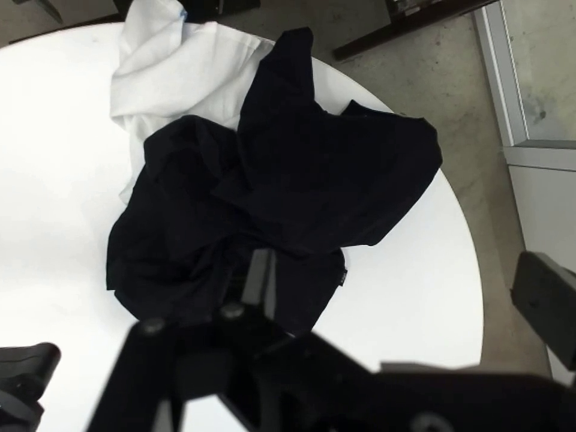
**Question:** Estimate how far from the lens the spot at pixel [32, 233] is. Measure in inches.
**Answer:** 20.6 inches.

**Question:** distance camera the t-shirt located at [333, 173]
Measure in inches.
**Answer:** Close to 19.2 inches.

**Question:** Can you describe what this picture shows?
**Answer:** A view looking down past dark gripper parts shows crumpled black and white fabric on a white table with a curved edge.

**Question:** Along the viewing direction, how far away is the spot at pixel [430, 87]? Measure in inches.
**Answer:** I'd estimate 53.5 inches.

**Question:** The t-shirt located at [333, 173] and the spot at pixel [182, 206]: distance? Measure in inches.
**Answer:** Estimated: 6.7 inches.

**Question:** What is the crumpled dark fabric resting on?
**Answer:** The dark fabric is resting on a white table, partly over some white cloth.

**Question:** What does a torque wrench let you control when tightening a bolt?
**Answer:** How much torque is applied

